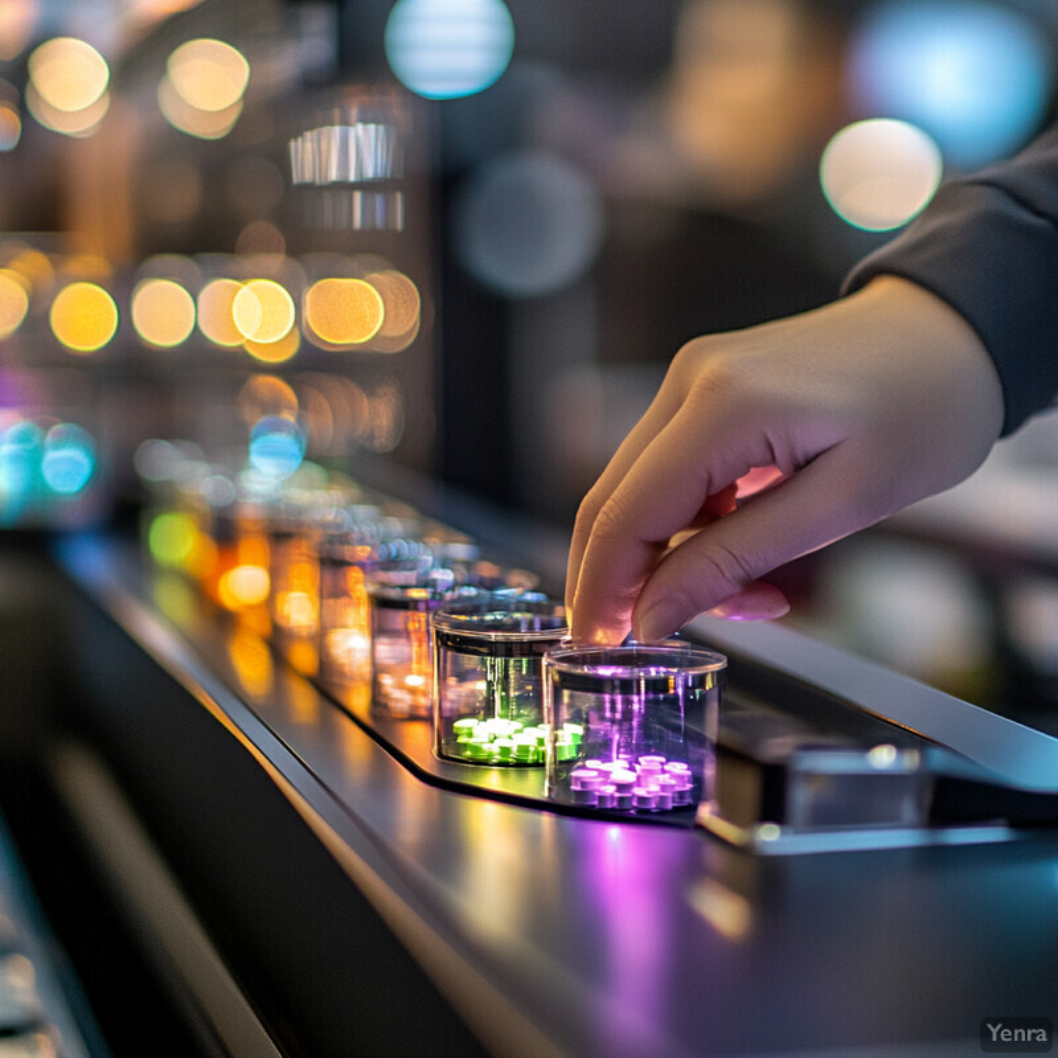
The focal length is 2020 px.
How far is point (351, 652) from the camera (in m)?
0.792
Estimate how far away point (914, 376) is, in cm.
58.5
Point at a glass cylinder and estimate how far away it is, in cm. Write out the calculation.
Location: (631, 726)
Edge pixels: (548, 750), (718, 701)
Span in pixels = √((718 − 548)² + (750 − 701)²) = 177 px
True span ≈ 5.2 cm
Depth = focal length × true span / span in pixels = 2020 × 5.2 / 177 = 59.3 cm
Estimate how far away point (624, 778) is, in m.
0.593
